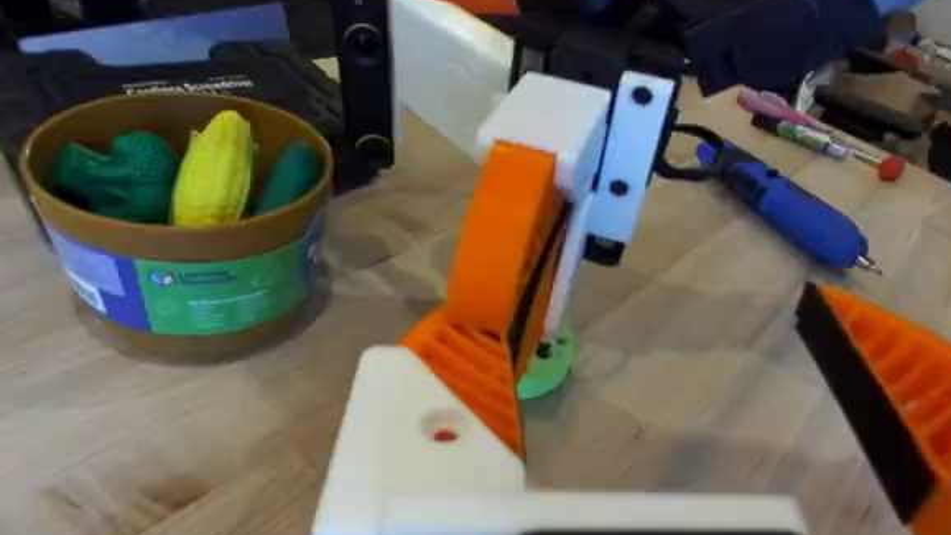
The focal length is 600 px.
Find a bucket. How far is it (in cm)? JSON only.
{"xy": [194, 292], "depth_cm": 28.5}
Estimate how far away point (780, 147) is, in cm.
77.0
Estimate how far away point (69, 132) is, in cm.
30.6
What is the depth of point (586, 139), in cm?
18.6
